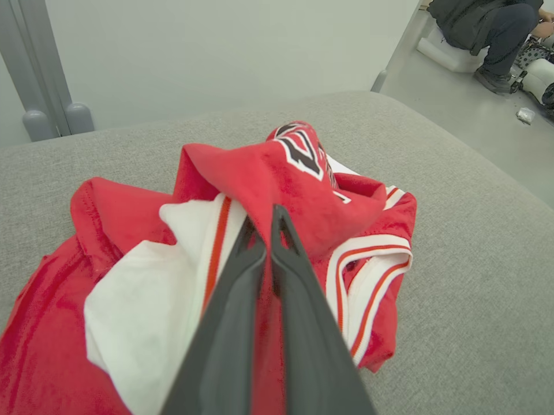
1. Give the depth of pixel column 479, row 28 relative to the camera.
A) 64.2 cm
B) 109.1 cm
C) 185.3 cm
C
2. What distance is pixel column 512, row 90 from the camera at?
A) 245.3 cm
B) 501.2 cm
A
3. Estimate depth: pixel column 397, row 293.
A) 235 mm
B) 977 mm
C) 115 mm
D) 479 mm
A
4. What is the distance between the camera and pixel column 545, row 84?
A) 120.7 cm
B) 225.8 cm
B
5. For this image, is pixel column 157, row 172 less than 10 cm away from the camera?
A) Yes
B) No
B
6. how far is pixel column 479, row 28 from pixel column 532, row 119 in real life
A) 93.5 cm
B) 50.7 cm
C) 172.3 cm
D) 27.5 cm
A
